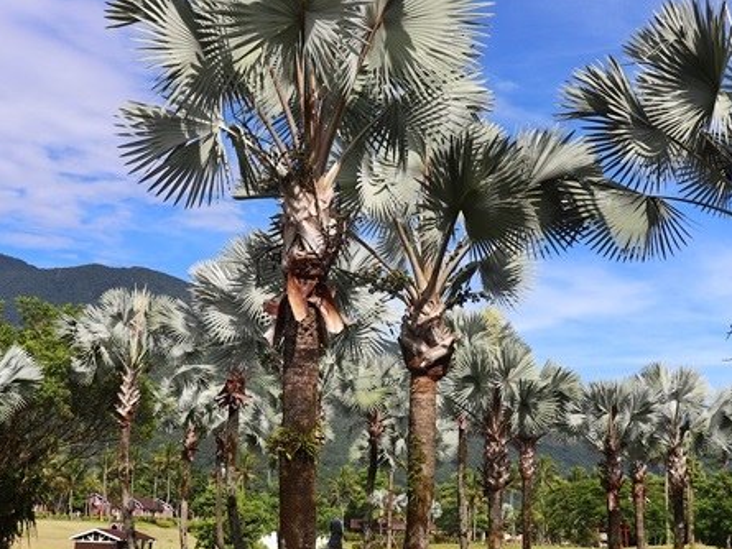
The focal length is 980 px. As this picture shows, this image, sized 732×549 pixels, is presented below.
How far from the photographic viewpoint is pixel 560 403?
35190 mm

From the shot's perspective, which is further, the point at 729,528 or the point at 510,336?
the point at 729,528

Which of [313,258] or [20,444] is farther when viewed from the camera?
[20,444]

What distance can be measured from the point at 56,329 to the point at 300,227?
3544 cm

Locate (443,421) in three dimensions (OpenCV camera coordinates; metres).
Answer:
(3.68, 6.96, 46.64)

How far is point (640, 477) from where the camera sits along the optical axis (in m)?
41.0

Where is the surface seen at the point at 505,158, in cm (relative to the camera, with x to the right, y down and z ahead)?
(235, -195, 1630)

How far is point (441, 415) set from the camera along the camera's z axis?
40.6 metres

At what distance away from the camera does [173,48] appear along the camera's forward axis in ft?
46.4

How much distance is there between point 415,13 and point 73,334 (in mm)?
35226

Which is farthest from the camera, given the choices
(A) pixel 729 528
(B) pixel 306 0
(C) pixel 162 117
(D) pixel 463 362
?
(A) pixel 729 528

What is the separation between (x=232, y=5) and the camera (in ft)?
38.4

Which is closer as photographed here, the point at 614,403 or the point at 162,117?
the point at 162,117

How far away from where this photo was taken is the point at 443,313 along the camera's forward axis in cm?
1717

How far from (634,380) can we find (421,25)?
24.8 meters

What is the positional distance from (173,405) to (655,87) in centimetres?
3813

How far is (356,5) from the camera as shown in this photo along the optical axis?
1211 centimetres

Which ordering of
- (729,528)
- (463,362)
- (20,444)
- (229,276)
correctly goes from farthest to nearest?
(729,528) > (20,444) > (463,362) > (229,276)

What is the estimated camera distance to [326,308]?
12994 millimetres

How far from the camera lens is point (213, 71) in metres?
13.6

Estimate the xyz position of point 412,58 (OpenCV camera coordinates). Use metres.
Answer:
(0.64, -2.99, 13.45)

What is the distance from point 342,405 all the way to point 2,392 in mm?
13743

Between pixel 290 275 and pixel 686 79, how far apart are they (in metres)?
6.12
